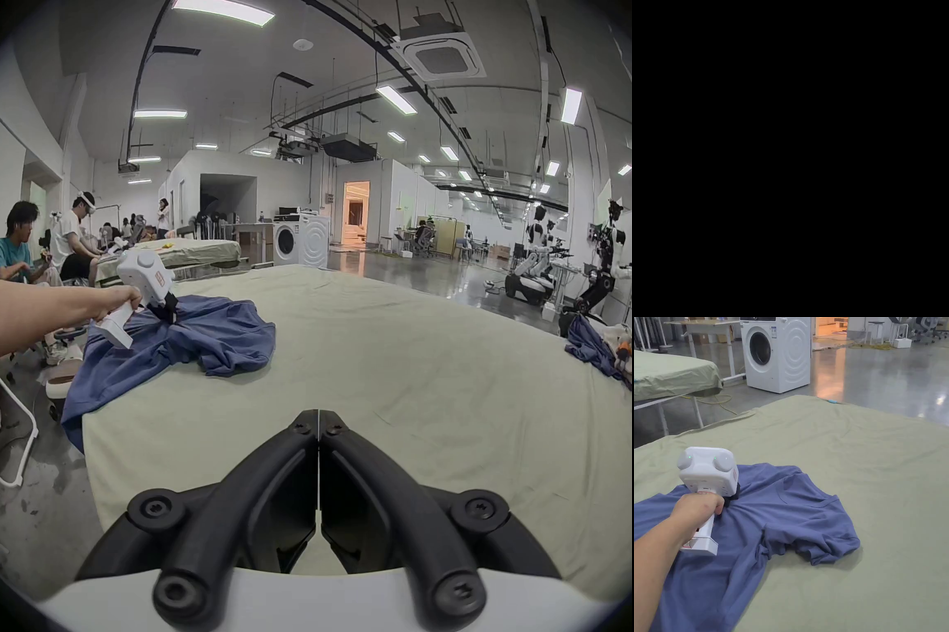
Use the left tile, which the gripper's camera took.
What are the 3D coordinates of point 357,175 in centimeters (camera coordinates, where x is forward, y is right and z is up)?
(671.6, 132.8, 456.6)

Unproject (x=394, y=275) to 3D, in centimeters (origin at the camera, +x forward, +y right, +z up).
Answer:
(392.5, 138.2, 71.2)

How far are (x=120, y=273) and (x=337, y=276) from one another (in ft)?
3.022

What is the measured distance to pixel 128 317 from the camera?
0.373m

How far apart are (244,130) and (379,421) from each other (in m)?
8.263

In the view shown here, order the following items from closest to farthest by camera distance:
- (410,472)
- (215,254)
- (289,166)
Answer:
(410,472)
(215,254)
(289,166)

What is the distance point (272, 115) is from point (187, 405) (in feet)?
25.942

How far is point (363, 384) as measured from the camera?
0.372m

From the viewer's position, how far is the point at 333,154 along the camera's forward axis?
6.301 m

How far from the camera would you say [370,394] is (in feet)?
1.146

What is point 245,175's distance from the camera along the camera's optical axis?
6.173m

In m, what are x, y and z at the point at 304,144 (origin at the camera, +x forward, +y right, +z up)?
(6.349, -0.371, 5.649)

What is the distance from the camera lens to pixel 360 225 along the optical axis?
722.1cm

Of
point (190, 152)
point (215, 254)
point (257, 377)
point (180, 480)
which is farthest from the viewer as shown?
point (190, 152)

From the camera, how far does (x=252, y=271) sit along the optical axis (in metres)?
1.213

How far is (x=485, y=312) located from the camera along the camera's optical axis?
2.500 feet

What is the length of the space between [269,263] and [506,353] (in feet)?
10.640

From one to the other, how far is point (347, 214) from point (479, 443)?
774.0 cm

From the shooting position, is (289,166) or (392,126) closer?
(392,126)

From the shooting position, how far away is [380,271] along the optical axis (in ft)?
13.751

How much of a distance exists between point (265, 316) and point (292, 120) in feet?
24.335

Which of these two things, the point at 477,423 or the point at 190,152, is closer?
the point at 477,423

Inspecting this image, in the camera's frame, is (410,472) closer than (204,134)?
Yes
